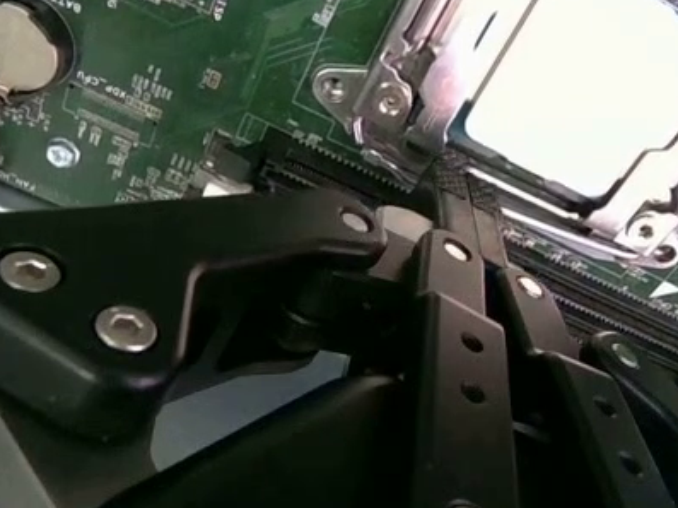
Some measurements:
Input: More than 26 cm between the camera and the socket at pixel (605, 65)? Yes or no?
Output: No.
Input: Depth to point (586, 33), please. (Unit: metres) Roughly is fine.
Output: Looks like 0.13 m.
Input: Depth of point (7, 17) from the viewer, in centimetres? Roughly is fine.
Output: Its depth is about 15 cm.
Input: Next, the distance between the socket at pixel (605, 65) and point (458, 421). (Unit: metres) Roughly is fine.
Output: Somewhere around 0.09 m.
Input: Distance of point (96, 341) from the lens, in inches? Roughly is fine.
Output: Estimated at 3 in.
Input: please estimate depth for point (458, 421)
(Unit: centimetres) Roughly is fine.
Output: Approximately 7 cm.
